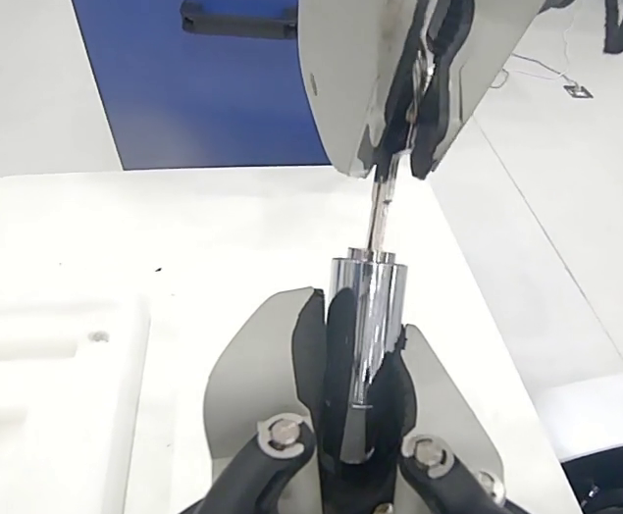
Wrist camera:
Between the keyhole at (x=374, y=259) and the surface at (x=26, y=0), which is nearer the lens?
Closer: the keyhole at (x=374, y=259)
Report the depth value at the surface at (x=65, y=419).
Looks like 372 millimeters.
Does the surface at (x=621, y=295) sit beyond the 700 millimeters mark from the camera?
yes
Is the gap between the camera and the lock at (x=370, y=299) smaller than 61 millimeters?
no
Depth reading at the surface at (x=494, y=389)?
430 millimeters or so.
